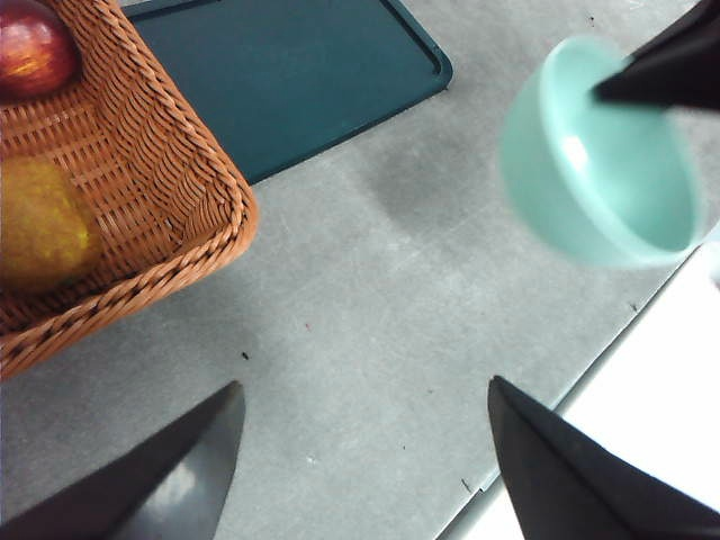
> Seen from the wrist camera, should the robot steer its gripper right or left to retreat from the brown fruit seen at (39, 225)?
Right
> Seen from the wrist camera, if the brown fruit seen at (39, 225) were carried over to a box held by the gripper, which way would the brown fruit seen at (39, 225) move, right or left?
Right
